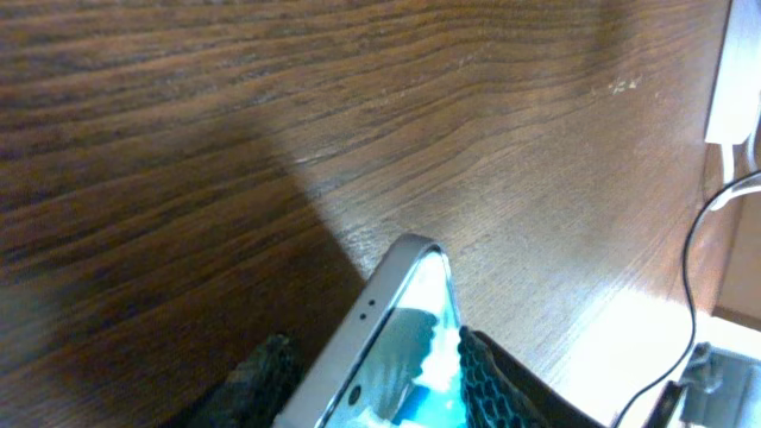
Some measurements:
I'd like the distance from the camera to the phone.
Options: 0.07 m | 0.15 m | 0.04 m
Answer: 0.07 m
